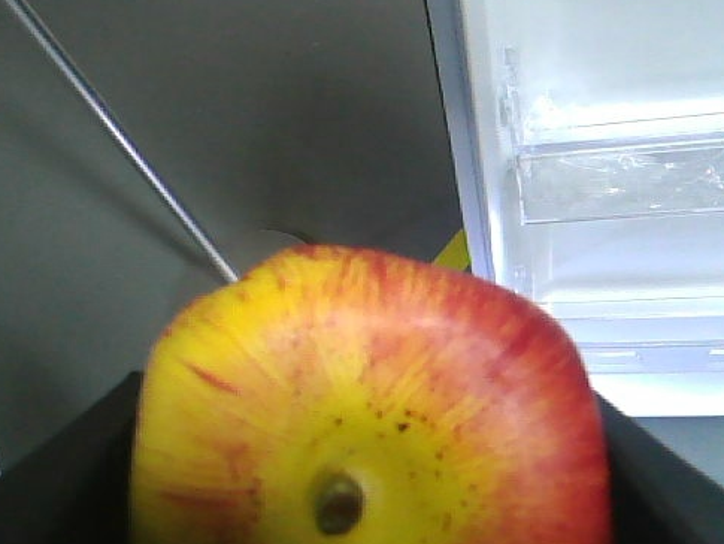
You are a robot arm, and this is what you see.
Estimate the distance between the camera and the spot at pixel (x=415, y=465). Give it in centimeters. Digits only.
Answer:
8.5
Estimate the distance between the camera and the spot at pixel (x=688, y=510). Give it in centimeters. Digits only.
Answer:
8.1
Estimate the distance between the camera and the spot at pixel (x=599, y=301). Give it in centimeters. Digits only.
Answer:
72.8
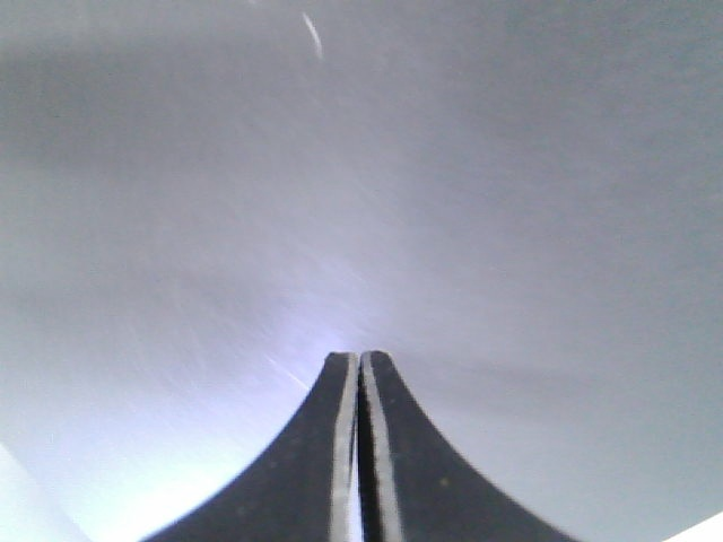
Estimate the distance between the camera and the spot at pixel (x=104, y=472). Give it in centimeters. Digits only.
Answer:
30.1
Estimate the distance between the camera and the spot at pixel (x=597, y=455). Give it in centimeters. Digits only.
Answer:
22.6
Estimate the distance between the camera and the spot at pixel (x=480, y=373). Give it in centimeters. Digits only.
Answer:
22.0
